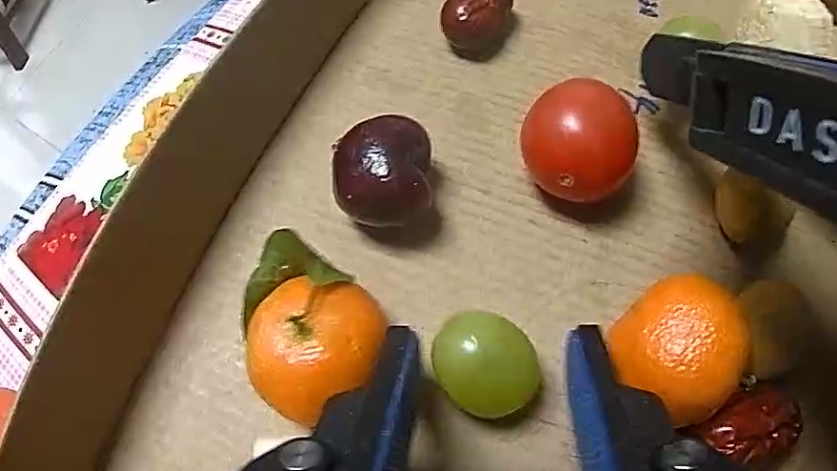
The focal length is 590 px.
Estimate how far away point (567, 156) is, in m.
0.15
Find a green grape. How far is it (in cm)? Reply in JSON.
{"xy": [487, 362], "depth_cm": 12.4}
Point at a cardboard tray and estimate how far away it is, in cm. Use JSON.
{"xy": [139, 176], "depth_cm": 12.1}
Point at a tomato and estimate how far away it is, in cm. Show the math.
Position in the image: (577, 153)
Opposite edges: (578, 77), (578, 207)
Apparent size = 207 − 77 = 130 px
True size ≈ 3.4 cm
Distance from the camera = focal length × true size / apparent size = 590 × 3.4 / 130 = 15.4 cm
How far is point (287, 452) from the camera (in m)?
0.08
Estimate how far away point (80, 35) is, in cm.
122.9
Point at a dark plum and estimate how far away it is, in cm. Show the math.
Position in the image: (384, 184)
Opposite edges: (380, 115), (383, 229)
Apparent size = √((383 − 380)² + (229 − 115)²) = 114 px
True size ≈ 2.9 cm
Distance from the camera = focal length × true size / apparent size = 590 × 2.9 / 114 = 15.0 cm
